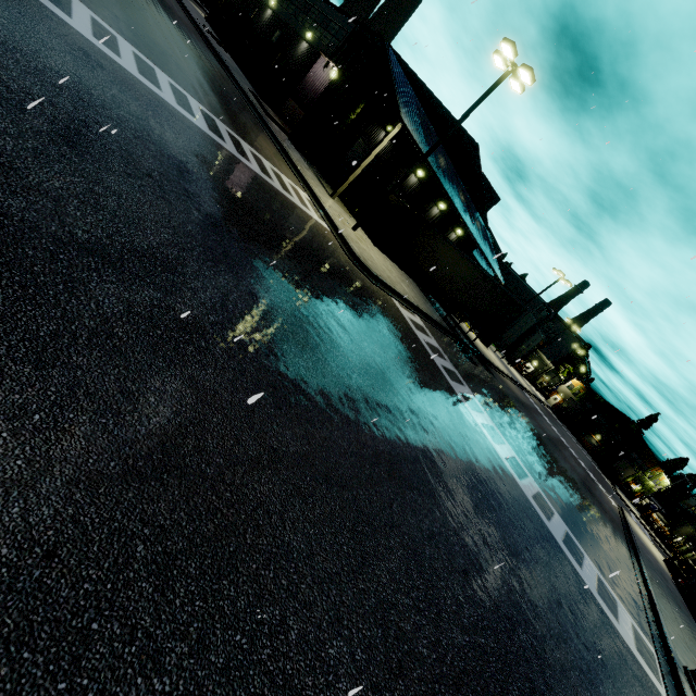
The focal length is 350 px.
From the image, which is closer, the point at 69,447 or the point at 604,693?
the point at 69,447

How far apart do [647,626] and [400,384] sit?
13.0m

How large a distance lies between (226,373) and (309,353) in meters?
2.12

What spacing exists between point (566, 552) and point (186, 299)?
1236cm

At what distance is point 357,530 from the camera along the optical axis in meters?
4.16

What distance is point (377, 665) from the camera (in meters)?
3.20

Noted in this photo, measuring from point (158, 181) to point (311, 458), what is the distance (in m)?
5.44

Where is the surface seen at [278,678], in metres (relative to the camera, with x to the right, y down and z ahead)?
(-0.50, 2.40, 2.53)

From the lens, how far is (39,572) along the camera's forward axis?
1965 mm

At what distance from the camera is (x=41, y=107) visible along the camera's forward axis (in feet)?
16.0

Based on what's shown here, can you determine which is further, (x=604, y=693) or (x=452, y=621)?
(x=604, y=693)

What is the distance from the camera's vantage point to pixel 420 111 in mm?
23453

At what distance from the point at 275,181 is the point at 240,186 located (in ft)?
14.0

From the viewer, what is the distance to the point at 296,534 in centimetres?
346

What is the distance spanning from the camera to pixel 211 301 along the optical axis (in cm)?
494

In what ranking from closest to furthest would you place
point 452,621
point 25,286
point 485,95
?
point 25,286 → point 452,621 → point 485,95

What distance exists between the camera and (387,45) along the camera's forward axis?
66.9 ft

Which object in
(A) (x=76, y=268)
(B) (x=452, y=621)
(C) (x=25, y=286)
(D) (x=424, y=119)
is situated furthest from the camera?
(D) (x=424, y=119)

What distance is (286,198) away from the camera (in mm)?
12766

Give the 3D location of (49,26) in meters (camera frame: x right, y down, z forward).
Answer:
(-5.85, -6.30, 6.82)

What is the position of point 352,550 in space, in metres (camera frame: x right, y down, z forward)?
(0.05, 2.27, 3.89)

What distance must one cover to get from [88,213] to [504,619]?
8086 millimetres

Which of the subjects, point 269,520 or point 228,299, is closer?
point 269,520
